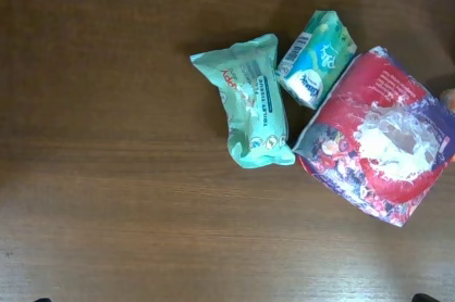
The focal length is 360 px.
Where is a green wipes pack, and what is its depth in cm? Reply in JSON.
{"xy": [237, 67], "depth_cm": 31.2}
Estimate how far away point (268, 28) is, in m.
0.349
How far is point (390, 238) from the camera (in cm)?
40.8
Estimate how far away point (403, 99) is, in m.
0.319
